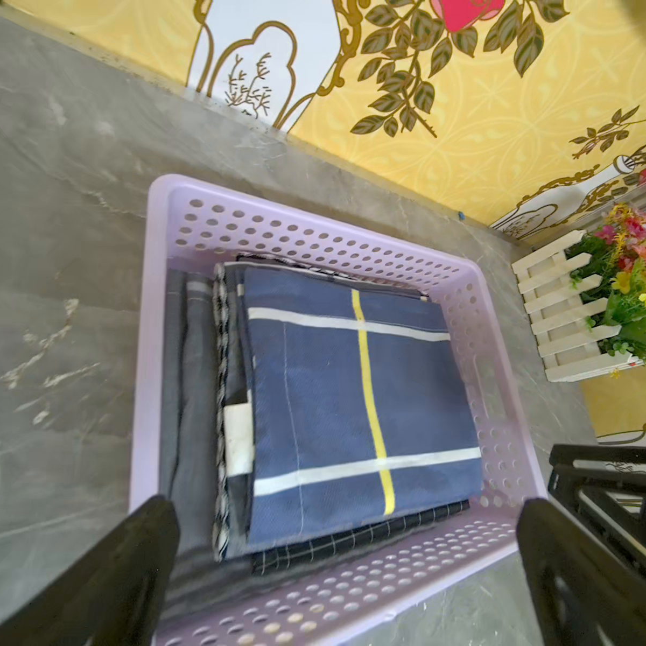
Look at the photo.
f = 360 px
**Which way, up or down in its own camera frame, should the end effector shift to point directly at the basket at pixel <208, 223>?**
up

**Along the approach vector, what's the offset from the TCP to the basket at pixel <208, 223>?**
around 20.2 cm

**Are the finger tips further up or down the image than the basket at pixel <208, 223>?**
down

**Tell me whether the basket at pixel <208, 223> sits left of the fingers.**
yep

